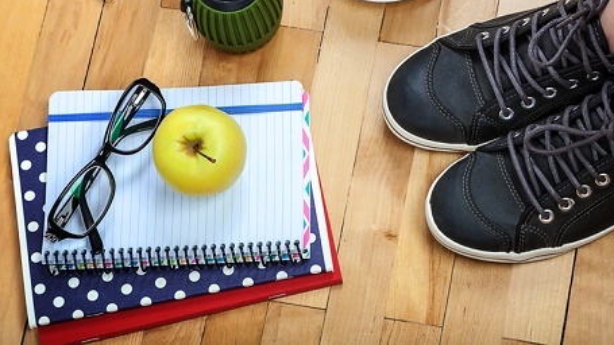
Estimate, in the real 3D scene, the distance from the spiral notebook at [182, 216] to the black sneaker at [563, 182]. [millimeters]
278 millimeters

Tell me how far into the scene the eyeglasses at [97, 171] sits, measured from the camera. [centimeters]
96 centimeters

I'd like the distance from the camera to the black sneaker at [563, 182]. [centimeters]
97 centimeters

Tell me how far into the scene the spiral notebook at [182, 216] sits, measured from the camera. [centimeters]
97 centimeters

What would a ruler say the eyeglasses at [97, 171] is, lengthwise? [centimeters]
13 centimeters

